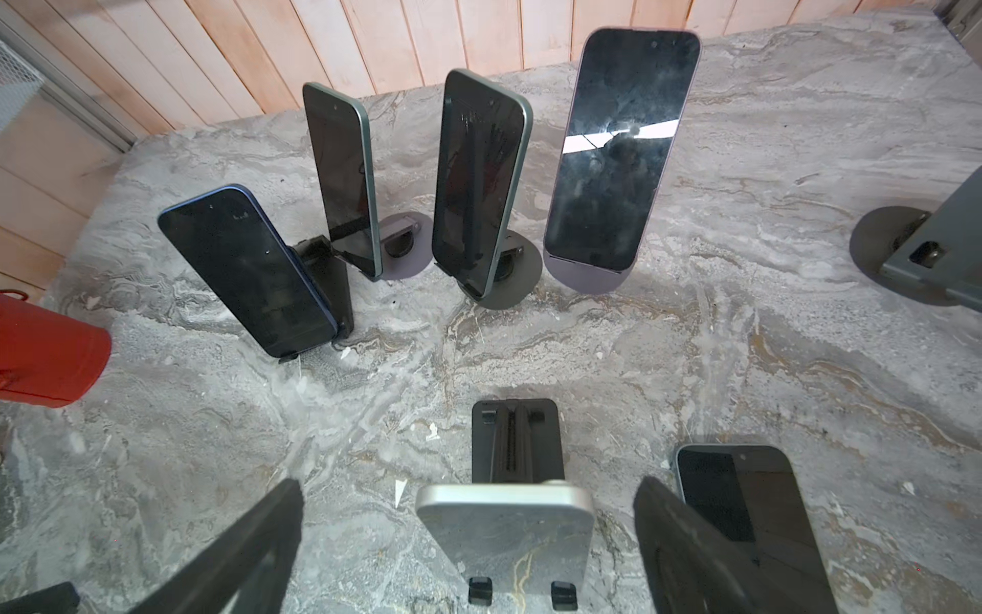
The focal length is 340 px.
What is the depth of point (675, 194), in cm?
34.1
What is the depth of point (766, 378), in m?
0.26
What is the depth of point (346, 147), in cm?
26.2
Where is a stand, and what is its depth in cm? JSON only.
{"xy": [519, 261], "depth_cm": 34.4}
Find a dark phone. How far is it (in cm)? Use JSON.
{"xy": [220, 231], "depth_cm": 25.8}
